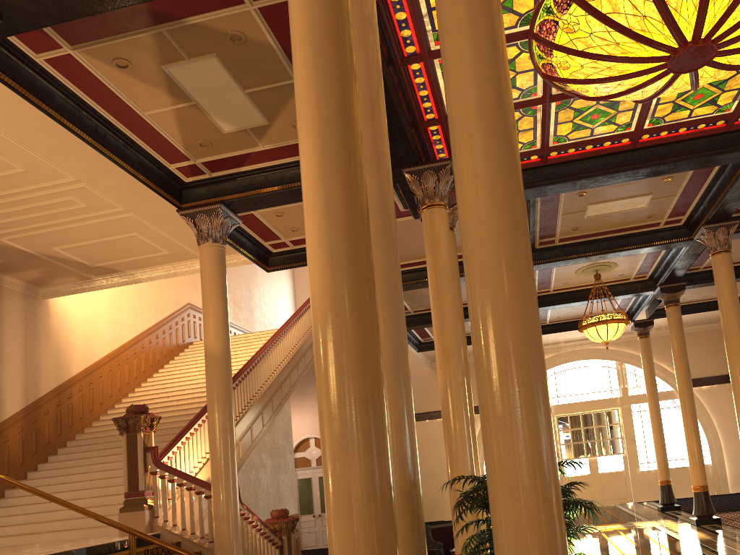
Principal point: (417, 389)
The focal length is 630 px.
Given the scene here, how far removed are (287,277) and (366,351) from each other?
2408cm

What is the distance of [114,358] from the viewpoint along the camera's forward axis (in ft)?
47.1

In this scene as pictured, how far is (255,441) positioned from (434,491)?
44.2 ft

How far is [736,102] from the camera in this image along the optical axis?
26.3ft

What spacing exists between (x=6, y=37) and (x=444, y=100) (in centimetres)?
433

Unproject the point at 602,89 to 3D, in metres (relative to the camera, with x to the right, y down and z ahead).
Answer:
(1.92, -3.22, 6.75)

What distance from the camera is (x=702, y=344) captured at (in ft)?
78.0

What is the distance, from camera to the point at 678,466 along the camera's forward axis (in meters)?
23.3

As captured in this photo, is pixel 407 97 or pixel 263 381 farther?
pixel 263 381

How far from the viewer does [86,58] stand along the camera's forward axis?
237 inches

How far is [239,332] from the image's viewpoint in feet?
68.9

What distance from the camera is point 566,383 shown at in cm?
2434

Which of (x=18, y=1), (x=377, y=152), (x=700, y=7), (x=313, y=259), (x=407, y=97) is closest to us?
(x=313, y=259)

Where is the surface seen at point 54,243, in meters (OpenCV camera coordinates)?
(-6.05, -2.40, 10.35)

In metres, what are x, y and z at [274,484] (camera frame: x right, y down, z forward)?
(-2.99, 1.98, 13.11)

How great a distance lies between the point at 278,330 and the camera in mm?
14215

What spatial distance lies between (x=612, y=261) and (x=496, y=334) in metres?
12.2

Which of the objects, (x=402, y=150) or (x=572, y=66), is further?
(x=402, y=150)

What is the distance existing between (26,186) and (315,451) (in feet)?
39.9

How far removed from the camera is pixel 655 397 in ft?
63.3

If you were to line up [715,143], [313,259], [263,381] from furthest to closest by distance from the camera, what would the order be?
[263,381]
[715,143]
[313,259]

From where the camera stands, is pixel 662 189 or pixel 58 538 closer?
pixel 58 538

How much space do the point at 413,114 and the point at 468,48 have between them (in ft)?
14.8
